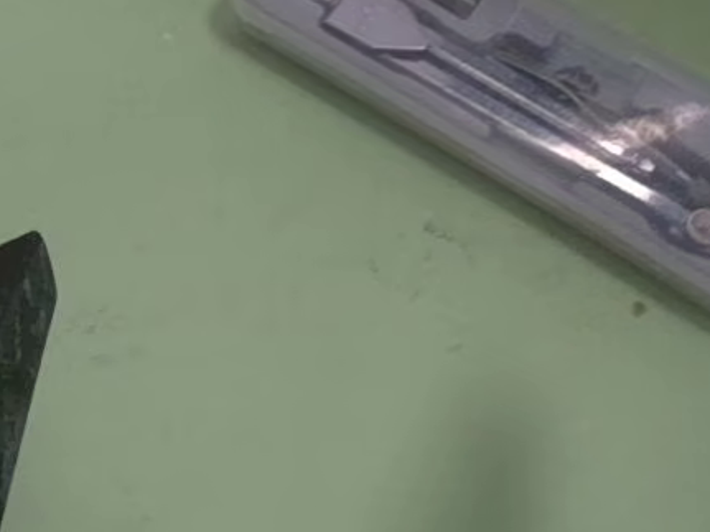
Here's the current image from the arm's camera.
The scene depth at the long flat grey packet located at (539, 101) is 0.205 m.
Relative to the camera, the spot at (689, 88) sits at a depth of 0.203 m.
The camera sees the spot at (246, 17) at a depth of 0.215 m.
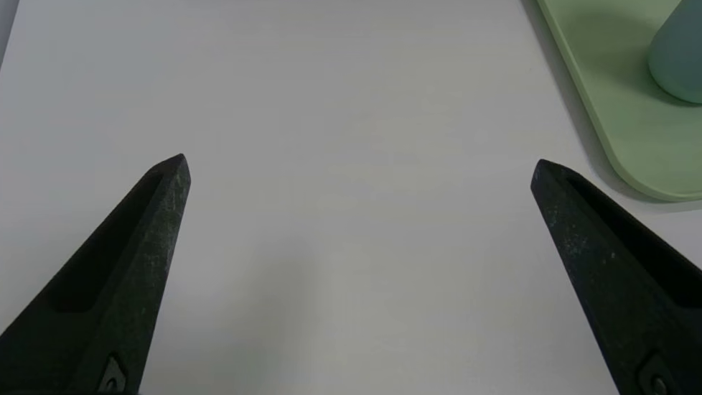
The scene depth at the spot at (639, 295) is 0.085 m.
Relative to the camera, the spot at (226, 385) sits at a depth of 0.244 m.
The camera sees the spot at (272, 85) at a depth of 0.331 m.
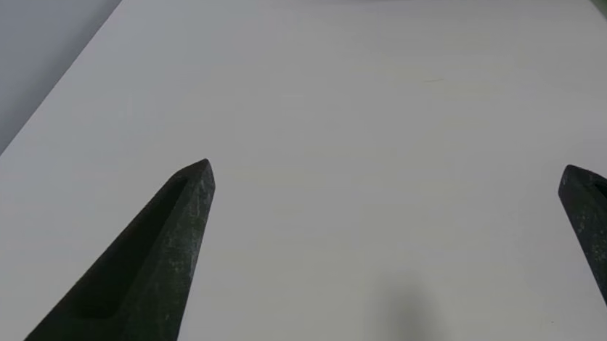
The scene depth at the spot at (192, 47) is 0.382 m.
Relative to the camera, the spot at (564, 282) sits at a depth of 0.182 m.
The camera sees the spot at (255, 94) at a depth of 0.318 m.
